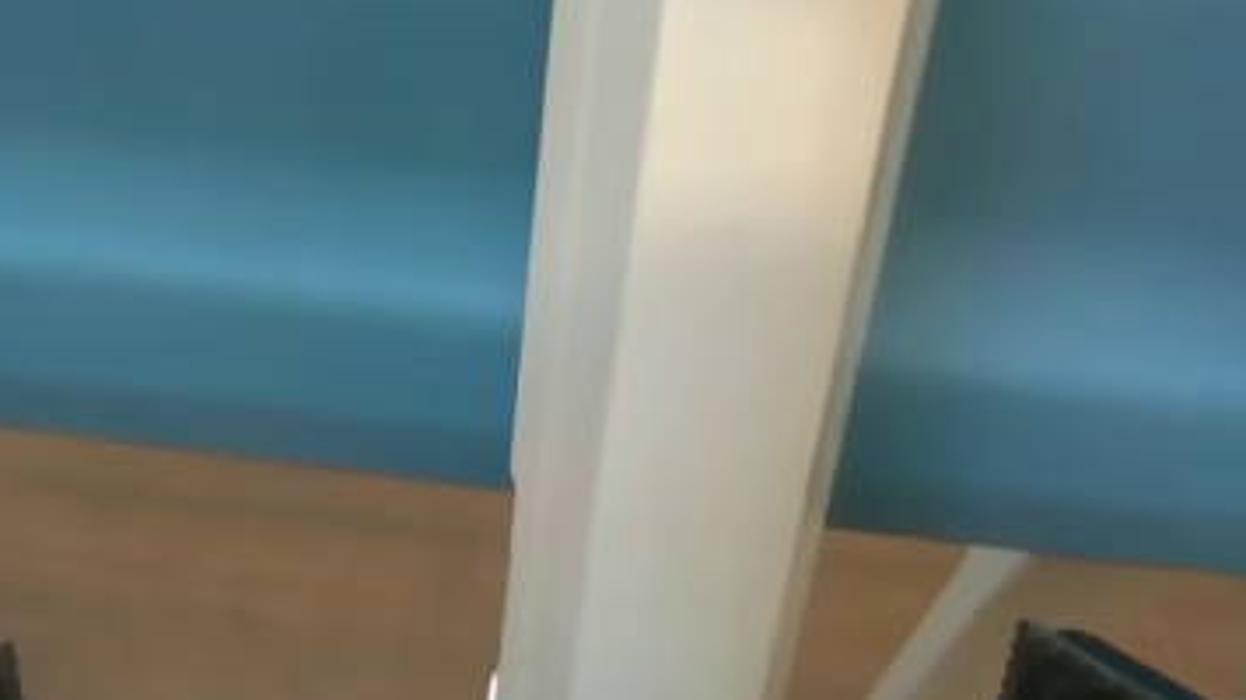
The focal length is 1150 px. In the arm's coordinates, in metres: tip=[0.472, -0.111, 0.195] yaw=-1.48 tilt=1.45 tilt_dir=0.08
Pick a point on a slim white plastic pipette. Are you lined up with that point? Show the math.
Slim white plastic pipette: at (719, 358)
Where the gripper would land if lowered vertically: (522, 647)
Error right in the image: about 0.011 m
Error up in the image: about -0.005 m (measured in the arm's xy plane; from this camera angle, the point appears above the landing spot)
Image right, in the arm's axes = (cos(yaw), sin(yaw)) = (cos(-1.48), sin(-1.48)) = (0.091, -0.996)
Image up, in the arm's axes = (-sin(yaw), cos(yaw)) = (0.996, 0.091)
Move = error right * image right + error up * image up = 0.011 * (0.091, -0.996) + (-0.005) * (0.996, 0.091) = (-0.004, -0.011) m
Target = tip + move = (0.472, -0.111) + (-0.004, -0.011) = (0.468, -0.122) m
Length of the move = sqrt((-0.004)^2 + (-0.011)^2) = 0.012 m
Lined up (within 0.02 m)? 0.012 < 0.02, so yes
